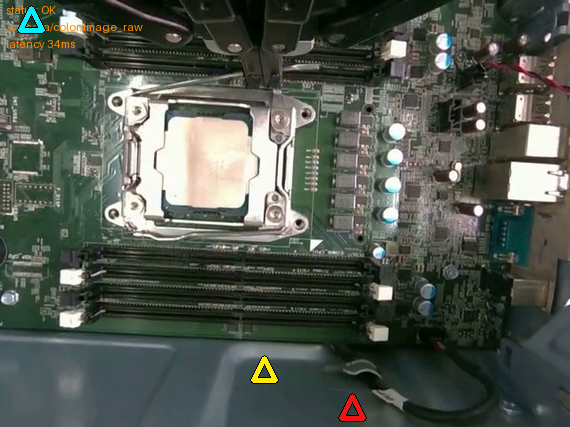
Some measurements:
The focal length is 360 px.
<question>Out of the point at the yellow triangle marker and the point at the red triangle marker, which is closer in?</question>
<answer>the point at the red triangle marker</answer>
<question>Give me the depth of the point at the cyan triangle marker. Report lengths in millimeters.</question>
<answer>171 mm</answer>
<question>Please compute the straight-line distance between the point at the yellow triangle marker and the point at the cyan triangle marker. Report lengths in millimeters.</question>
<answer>204 mm</answer>
